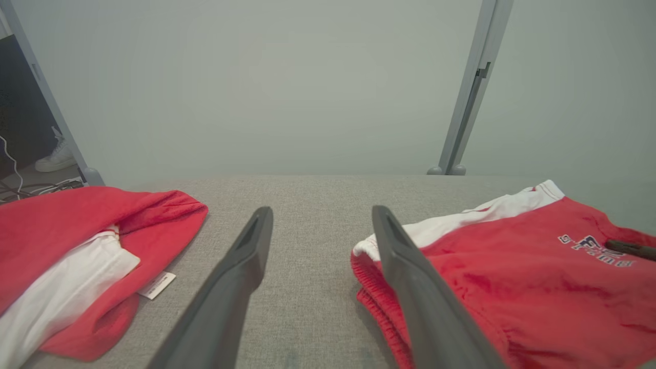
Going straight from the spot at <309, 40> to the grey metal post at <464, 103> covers 396 millimeters.
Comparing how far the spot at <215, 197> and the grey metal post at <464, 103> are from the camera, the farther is the grey metal post at <464, 103>.
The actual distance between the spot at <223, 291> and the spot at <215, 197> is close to 294 millimeters.
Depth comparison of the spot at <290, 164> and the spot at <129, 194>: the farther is the spot at <290, 164>.
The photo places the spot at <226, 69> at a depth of 552 millimeters.
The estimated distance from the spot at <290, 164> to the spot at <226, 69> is 268 millimeters.
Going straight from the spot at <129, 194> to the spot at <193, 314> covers 249 millimeters.
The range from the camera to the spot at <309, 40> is 528 millimeters.
